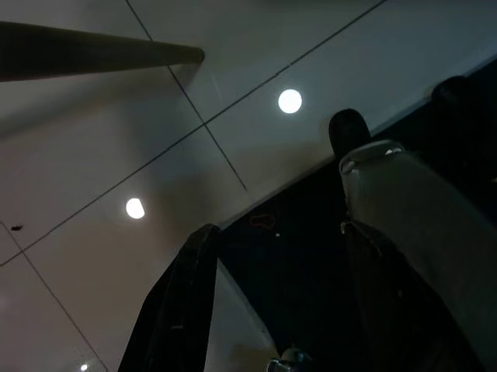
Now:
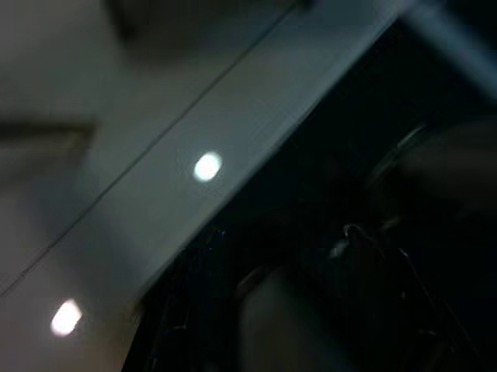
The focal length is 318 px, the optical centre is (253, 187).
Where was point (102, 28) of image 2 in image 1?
out of view
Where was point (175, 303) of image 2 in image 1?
on the gripper
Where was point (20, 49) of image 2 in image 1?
out of view
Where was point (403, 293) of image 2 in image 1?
on the gripper
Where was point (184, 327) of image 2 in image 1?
on the gripper
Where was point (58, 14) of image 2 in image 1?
out of view
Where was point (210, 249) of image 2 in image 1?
on the gripper
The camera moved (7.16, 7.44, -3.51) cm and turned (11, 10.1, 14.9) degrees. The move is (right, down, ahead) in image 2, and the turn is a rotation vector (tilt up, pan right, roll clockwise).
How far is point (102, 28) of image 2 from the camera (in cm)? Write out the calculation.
In image 1: out of view, so can't triangulate
Estimated depth ≈ 77.4 cm
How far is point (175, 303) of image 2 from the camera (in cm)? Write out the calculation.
In image 1: it moves with the camera, so can't triangulate
Estimated depth ≈ 7.5 cm
